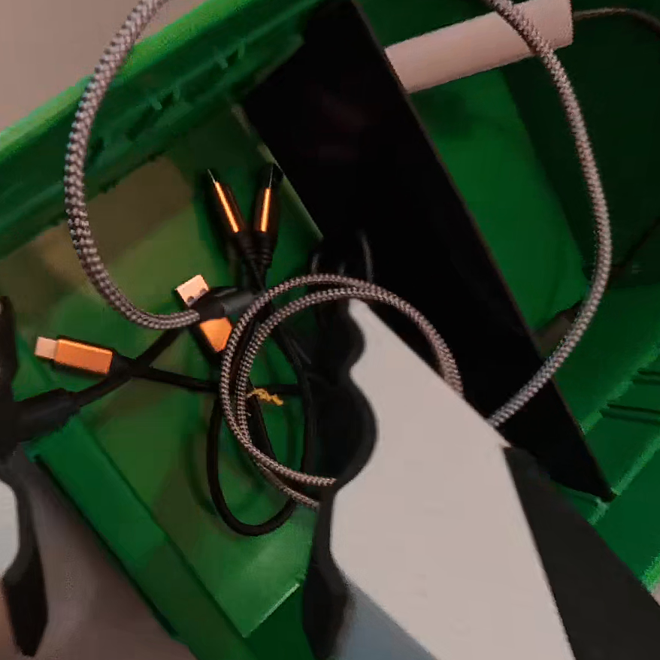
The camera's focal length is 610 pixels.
From where this photo was taken, how far away is the black divider panel located at (430, 216)? 0.219 meters.
how much farther is the point at (293, 321) compared to the point at (241, 75) 0.063 meters.
Give the 3D distance separating the black divider panel located at (430, 216) and the point at (293, 321). 0.070 meters.
which is deeper the point at (400, 123) or the point at (462, 179) The point at (462, 179).
Please estimate how far the point at (462, 179) lies from the point at (458, 172). 0.004 meters.
Could you estimate how far the point at (458, 16) is from the camera? 0.316 meters.
Tell me the distance from the viewpoint to the point at (507, 237). 0.338 meters.
Find the depth of the point at (458, 172). 0.318 meters.
